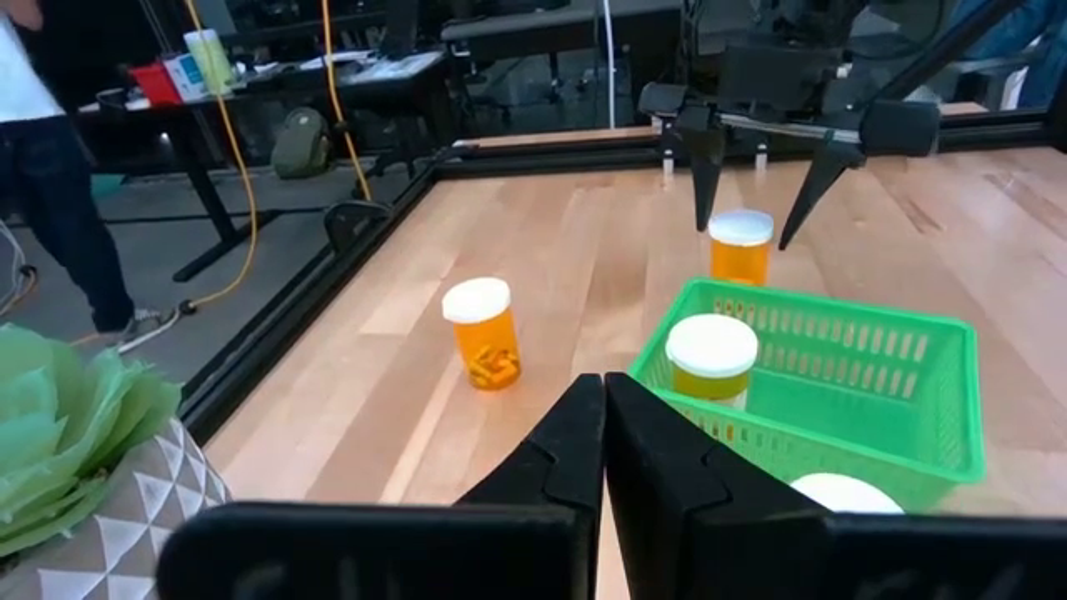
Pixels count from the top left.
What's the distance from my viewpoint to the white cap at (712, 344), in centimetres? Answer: 28.0 centimetres.
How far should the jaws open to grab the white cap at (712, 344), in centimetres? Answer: 4.6 centimetres.
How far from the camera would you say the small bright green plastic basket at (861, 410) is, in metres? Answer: 0.315 metres.
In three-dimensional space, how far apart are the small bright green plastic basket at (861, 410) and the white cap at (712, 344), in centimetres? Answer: 11.3 centimetres.
